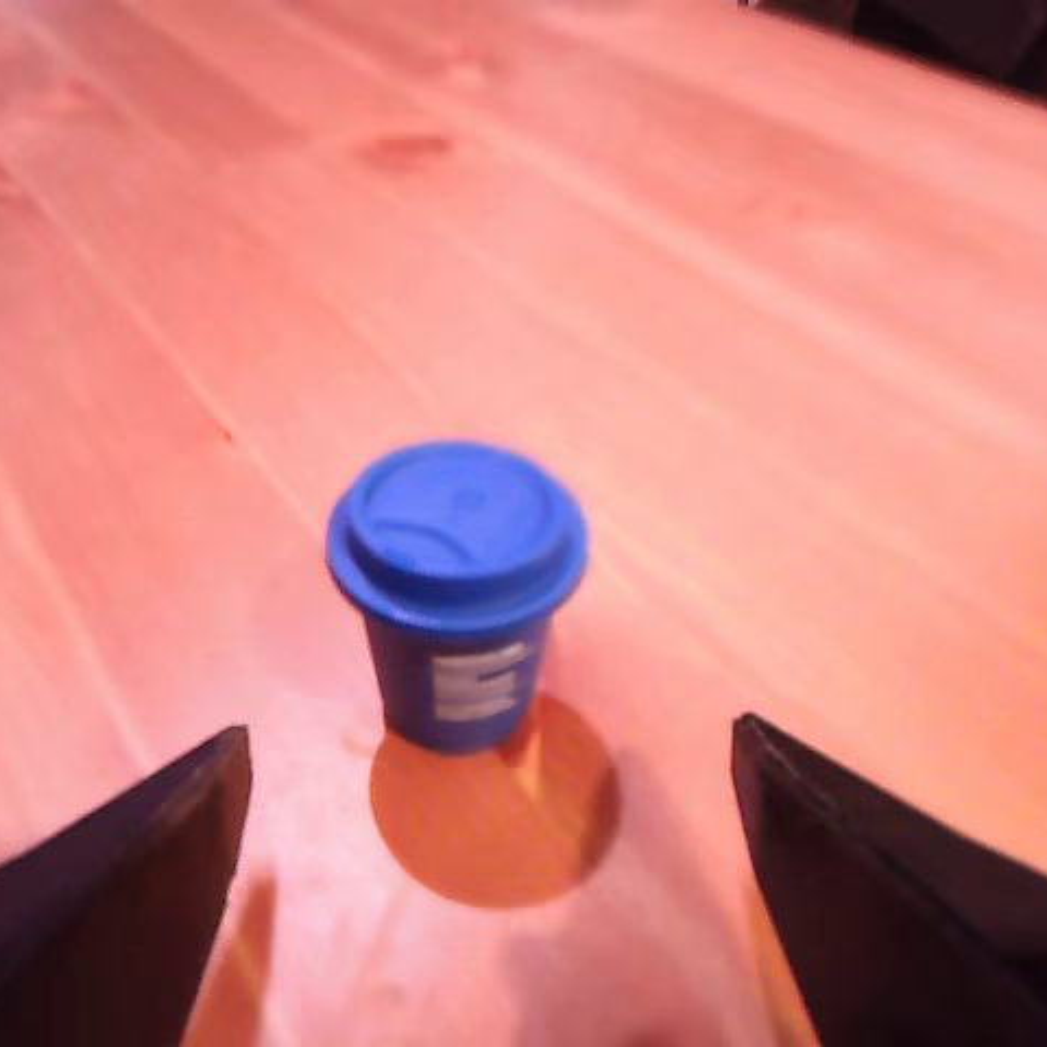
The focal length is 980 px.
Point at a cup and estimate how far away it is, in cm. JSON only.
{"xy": [456, 544], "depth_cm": 12.7}
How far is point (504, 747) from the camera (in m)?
0.15
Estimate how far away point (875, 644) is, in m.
0.17
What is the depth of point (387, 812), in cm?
14.6
